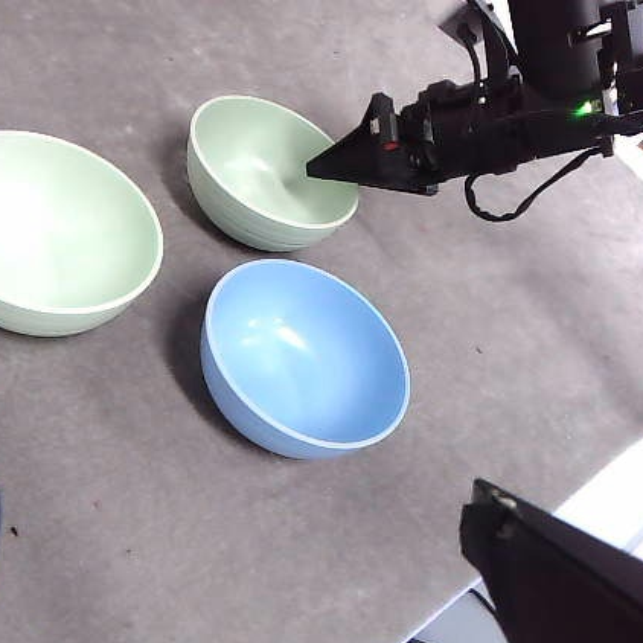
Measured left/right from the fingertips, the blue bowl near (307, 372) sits 4.9 centimeters right.
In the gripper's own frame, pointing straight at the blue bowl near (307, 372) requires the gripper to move down.
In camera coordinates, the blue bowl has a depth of 47.0 centimeters.
